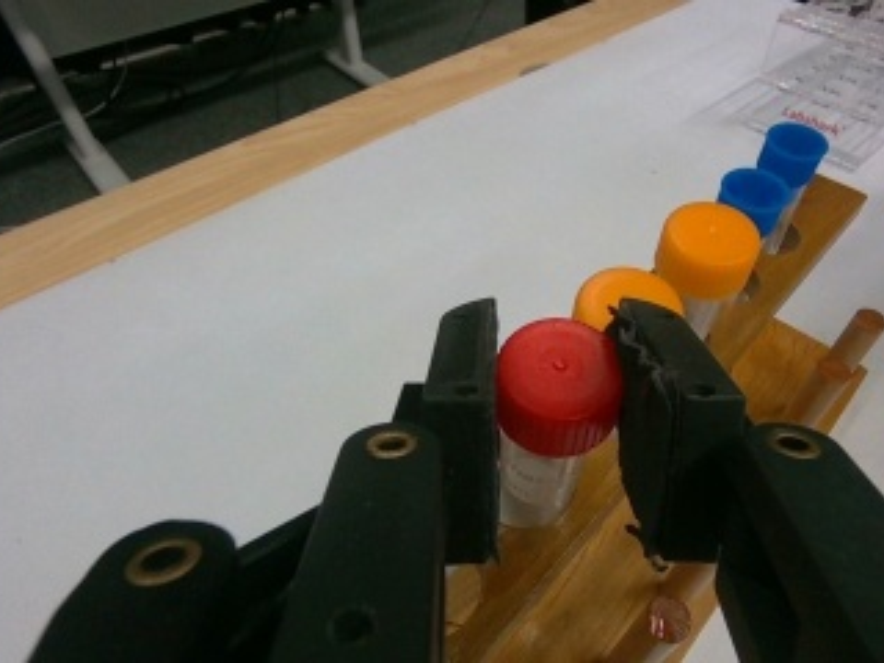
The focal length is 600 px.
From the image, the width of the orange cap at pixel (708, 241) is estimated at 0.8 in.
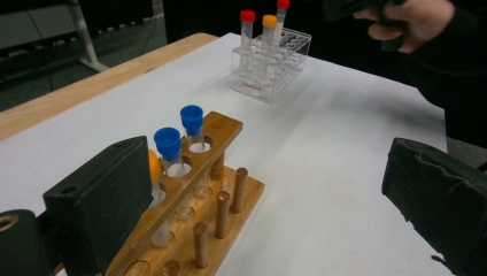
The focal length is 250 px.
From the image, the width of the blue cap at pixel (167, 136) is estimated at 0.6 in.
